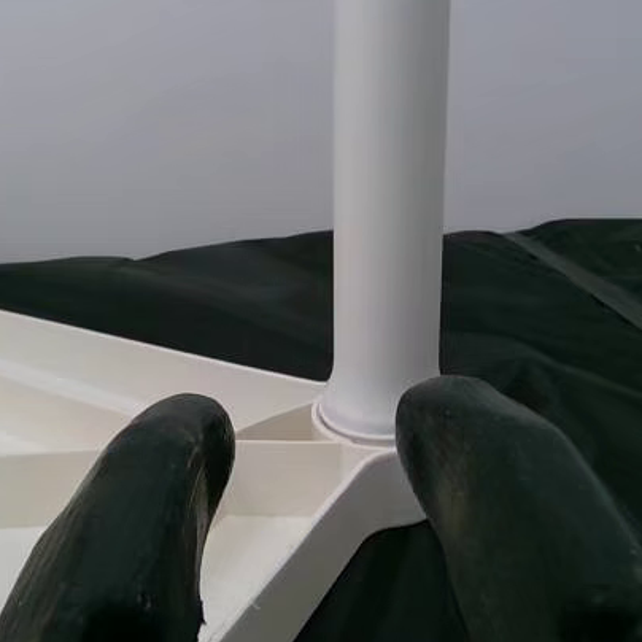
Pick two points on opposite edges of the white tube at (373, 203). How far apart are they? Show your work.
True size ≈ 3.1 cm
Opposite edges: (335, 202), (442, 207)
Apparent size = √((442 - 335)² + (207 - 202)²) = 107 px
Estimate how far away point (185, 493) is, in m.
0.070
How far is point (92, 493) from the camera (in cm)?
6.9
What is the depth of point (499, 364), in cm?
31.8
